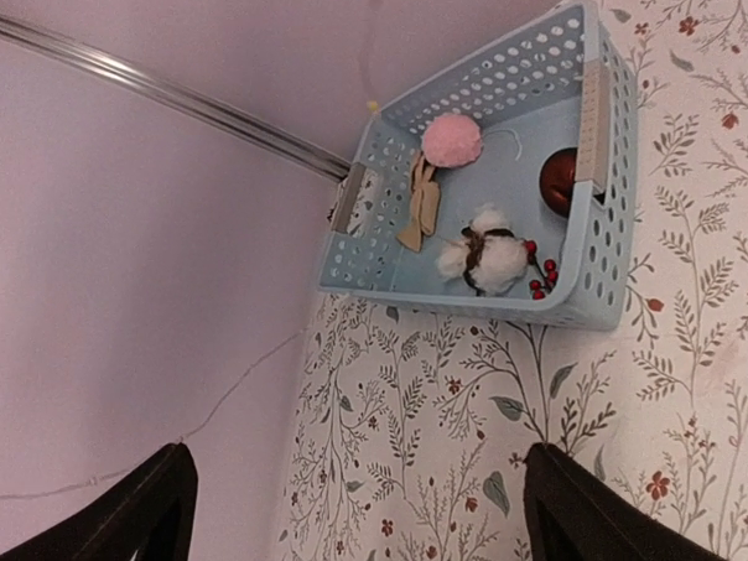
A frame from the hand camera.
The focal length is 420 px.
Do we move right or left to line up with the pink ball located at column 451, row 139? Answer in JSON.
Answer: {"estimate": "right"}
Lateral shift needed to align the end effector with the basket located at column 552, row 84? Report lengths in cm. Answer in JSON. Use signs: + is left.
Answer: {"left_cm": -16.0}
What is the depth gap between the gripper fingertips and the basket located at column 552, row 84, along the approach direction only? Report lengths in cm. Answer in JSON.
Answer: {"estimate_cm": 27.5}
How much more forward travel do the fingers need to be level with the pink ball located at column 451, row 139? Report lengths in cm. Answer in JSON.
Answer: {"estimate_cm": 33.3}
